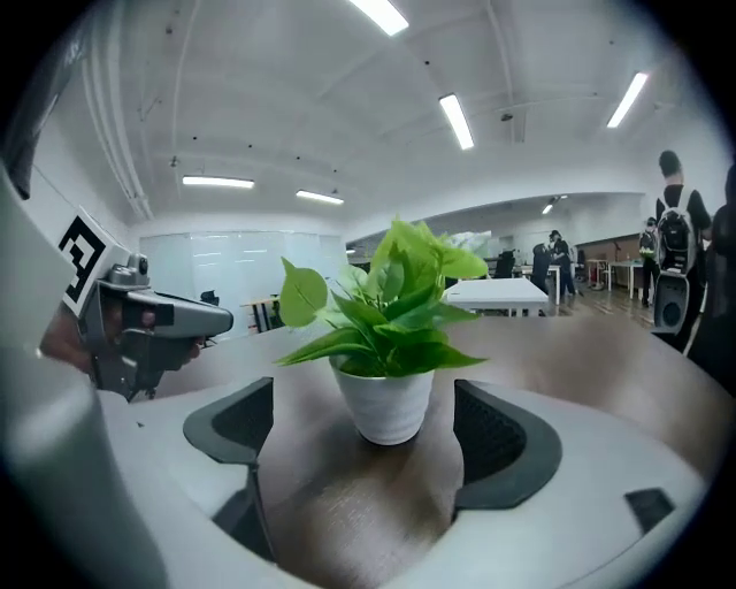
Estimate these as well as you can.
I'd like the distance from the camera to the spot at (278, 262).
The depth is 12.5 feet.
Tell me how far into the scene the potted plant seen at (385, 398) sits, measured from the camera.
Around 0.5 feet.
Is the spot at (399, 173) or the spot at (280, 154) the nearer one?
The spot at (280, 154) is in front.
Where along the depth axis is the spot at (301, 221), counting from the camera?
Roughly 13.8 feet from the viewpoint.
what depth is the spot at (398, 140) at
Roughly 9.0 feet from the viewpoint.
